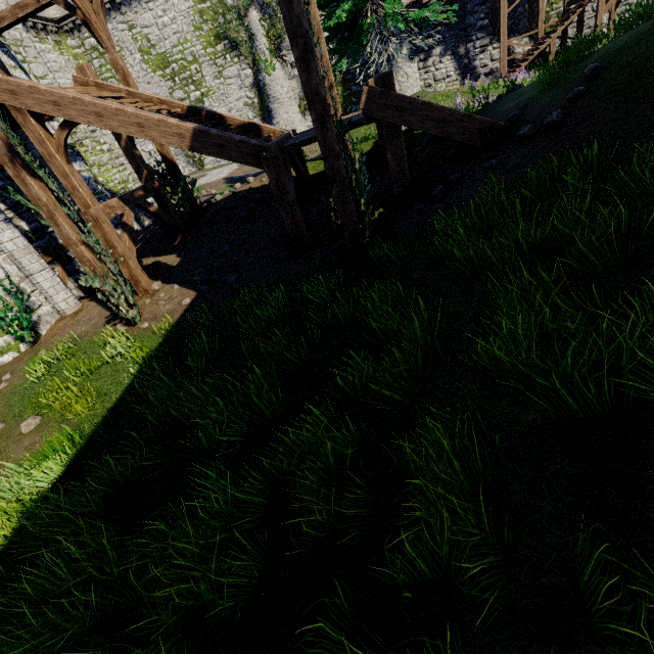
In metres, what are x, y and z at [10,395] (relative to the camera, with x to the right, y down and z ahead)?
(-6.88, 1.50, 7.11)

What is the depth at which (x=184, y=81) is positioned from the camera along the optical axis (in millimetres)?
28500

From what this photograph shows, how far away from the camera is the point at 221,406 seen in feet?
14.2

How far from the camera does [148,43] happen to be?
89.0ft

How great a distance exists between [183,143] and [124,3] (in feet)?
102

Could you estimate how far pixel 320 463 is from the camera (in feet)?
10.7

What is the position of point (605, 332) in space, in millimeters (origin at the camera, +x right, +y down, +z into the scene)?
(2174, 44, 2553)

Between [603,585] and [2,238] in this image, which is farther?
[2,238]

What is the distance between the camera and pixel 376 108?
6727mm

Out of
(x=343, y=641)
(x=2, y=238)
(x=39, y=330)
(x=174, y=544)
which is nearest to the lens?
(x=343, y=641)

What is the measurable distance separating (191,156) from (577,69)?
3336 centimetres

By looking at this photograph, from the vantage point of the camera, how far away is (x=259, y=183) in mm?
12281

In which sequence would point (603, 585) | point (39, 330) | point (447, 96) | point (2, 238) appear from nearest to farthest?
point (603, 585) < point (2, 238) < point (39, 330) < point (447, 96)

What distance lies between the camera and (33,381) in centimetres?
735

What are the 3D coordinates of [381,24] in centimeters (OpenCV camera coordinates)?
(189, -1049, 1132)

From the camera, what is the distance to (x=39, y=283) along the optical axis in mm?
9547

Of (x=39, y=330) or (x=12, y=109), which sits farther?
(x=39, y=330)

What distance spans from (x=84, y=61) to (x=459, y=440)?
41.0 m

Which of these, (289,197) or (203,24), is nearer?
(289,197)

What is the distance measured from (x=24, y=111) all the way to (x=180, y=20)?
1100 inches

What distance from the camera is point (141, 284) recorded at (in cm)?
941

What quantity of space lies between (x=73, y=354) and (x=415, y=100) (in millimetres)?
9620

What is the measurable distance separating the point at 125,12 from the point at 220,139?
102 feet
